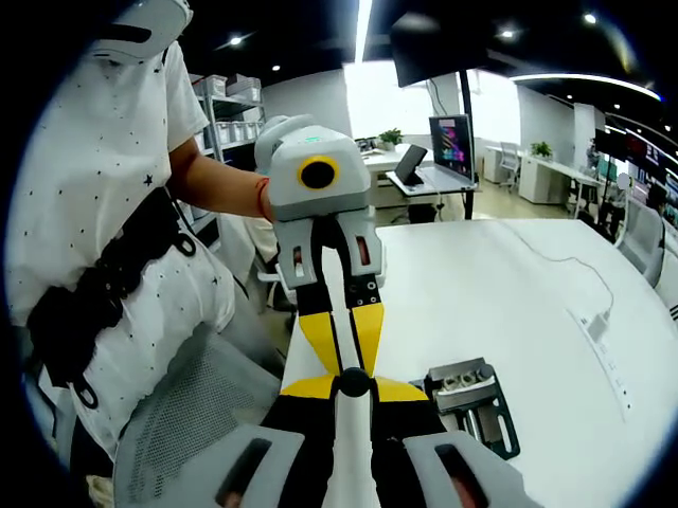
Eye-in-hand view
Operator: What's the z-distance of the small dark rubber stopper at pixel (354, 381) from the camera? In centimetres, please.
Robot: roughly 11.8 cm
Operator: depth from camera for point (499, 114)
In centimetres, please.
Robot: roughly 296.5 cm
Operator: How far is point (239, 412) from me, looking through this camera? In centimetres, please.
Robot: roughly 24.2 cm
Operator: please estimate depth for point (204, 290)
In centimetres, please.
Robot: roughly 23.4 cm
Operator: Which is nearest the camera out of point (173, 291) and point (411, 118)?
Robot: point (173, 291)
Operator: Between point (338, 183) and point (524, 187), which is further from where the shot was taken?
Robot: point (524, 187)
